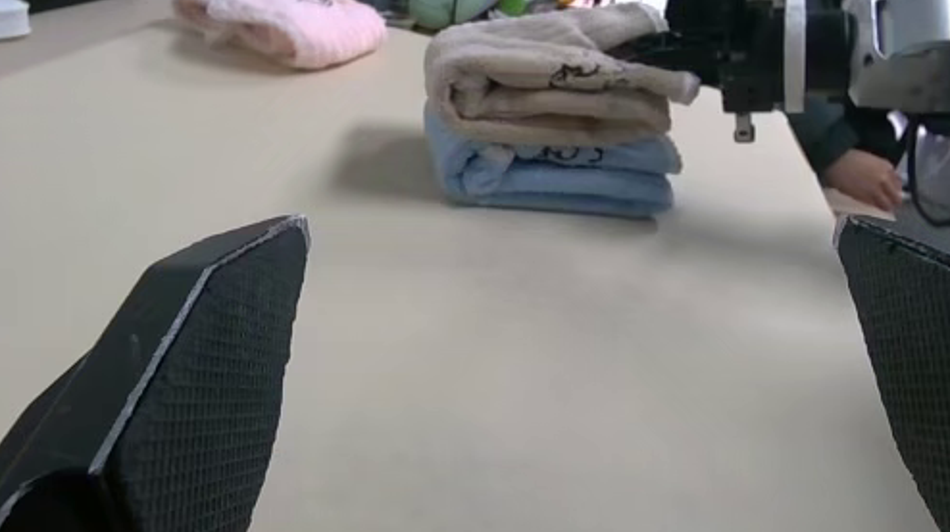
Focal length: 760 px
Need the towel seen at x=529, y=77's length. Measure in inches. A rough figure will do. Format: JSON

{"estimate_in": 5}

